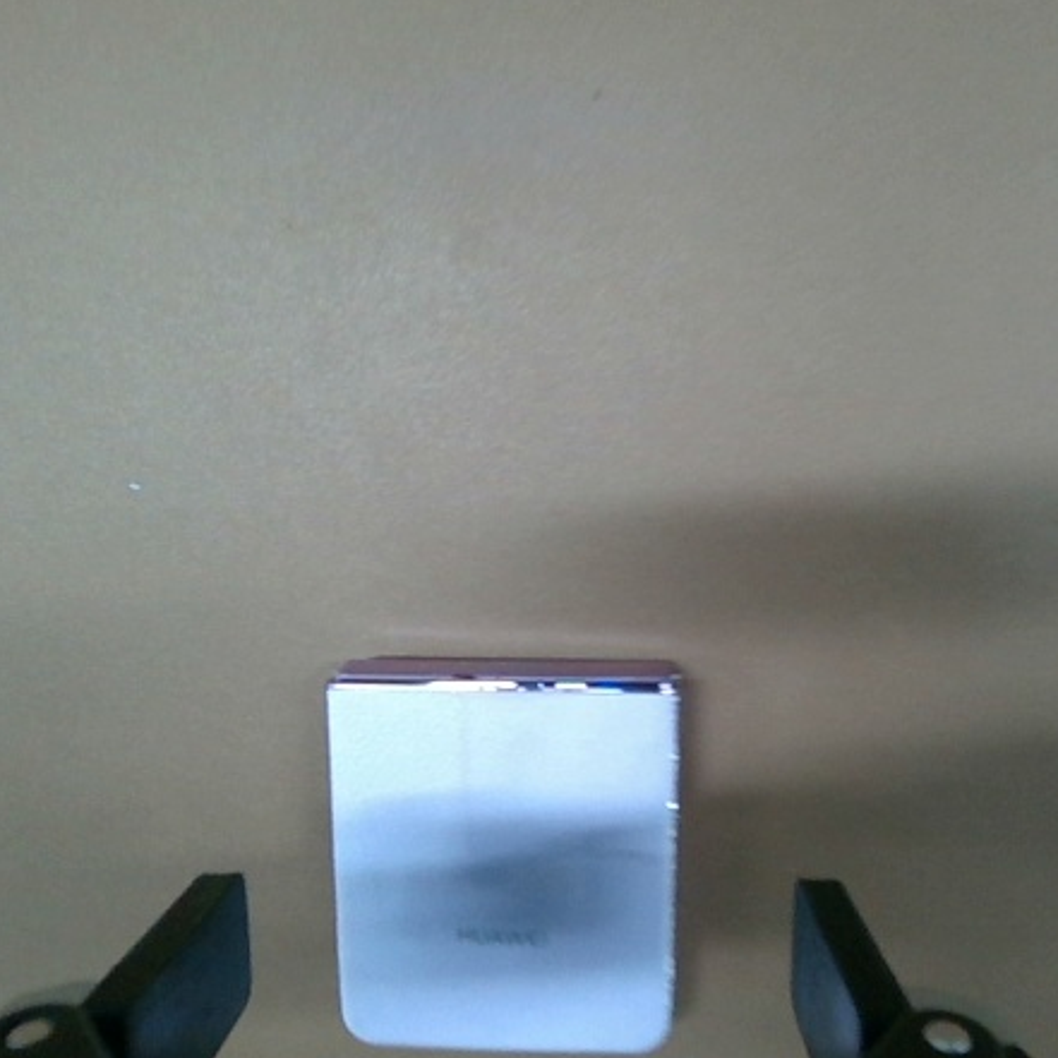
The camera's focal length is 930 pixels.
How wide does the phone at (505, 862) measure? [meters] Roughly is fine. 0.07 m.
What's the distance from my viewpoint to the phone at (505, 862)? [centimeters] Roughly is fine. 20 cm.
